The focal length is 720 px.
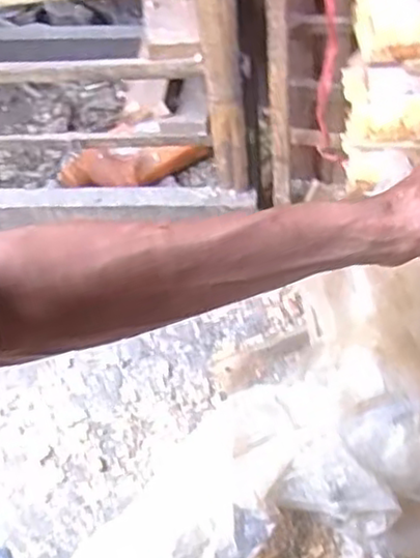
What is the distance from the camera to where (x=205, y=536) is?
0.66 m

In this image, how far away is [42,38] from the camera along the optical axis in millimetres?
1123

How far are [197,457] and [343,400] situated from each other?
6.39 inches

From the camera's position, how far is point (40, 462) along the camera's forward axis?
770 mm

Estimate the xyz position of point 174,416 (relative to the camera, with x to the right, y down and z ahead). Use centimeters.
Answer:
(-3.9, 15.3, 79.2)

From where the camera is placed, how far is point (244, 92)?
76.3cm

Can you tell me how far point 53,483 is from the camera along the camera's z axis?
75.3 cm

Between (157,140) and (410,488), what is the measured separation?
46.3cm

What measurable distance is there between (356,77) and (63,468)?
0.50m

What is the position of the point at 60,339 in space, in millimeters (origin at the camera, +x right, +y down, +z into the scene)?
(-90, 37, 439)

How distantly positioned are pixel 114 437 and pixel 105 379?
0.07 m

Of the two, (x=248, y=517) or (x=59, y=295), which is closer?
(x=59, y=295)

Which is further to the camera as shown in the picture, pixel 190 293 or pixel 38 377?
pixel 38 377

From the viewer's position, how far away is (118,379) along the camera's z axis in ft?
2.68

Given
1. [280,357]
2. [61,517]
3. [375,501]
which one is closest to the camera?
[375,501]

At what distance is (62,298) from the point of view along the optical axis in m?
0.42

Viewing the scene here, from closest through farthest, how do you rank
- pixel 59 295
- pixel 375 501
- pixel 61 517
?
pixel 59 295, pixel 375 501, pixel 61 517

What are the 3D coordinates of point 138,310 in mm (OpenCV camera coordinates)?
(-44, 19, 442)

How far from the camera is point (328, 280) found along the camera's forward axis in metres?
0.71

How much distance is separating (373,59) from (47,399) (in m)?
0.50

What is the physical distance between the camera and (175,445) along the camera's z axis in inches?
30.19

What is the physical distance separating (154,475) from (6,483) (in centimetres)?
15.7
